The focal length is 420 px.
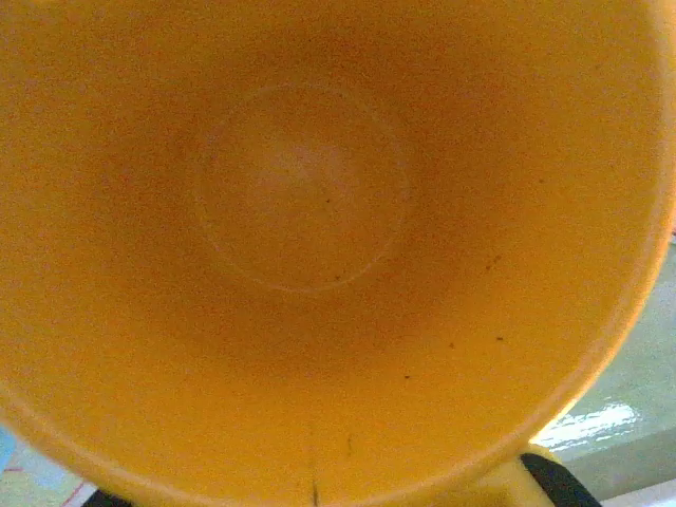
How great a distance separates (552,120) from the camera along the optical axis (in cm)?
6.3

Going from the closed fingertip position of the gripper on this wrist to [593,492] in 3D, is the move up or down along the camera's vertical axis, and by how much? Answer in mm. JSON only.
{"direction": "down", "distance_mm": 62}

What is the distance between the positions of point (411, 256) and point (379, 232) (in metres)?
0.023

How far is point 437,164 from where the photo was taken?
0.110 metres

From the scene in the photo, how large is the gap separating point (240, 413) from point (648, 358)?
0.160 m

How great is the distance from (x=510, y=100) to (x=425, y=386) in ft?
0.166

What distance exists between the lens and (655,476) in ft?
0.513

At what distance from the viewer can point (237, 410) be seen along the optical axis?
0.063 m

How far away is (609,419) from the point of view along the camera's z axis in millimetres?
156

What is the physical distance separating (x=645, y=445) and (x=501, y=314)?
0.145m

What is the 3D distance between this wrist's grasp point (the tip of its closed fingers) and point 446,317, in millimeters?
31

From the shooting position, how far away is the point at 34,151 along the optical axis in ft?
0.198

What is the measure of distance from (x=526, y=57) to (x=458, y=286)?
42 millimetres

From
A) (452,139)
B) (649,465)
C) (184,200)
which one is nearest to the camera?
(452,139)

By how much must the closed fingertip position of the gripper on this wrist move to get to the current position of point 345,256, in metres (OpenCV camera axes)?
(0.002, -0.029, 0.044)

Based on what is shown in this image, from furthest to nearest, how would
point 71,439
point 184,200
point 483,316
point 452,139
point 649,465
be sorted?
point 649,465 > point 184,200 > point 452,139 > point 483,316 > point 71,439

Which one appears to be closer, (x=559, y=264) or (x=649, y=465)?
(x=559, y=264)

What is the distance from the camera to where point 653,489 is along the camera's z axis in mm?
153

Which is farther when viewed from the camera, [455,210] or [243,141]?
[243,141]

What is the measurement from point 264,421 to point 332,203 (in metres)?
0.086

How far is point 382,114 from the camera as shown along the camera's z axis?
0.422 feet

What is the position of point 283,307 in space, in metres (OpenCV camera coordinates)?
(-0.016, 0.016, 0.124)

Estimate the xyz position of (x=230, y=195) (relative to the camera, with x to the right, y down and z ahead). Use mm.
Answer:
(-35, -19, 135)

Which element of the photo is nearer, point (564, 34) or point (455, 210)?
point (564, 34)

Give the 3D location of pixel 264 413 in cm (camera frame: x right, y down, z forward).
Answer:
(-1.1, 2.5, 6.5)

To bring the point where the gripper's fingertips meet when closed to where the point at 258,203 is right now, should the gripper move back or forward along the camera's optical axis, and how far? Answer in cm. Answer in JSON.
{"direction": "forward", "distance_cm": 4.1}

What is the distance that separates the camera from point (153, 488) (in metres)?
0.045
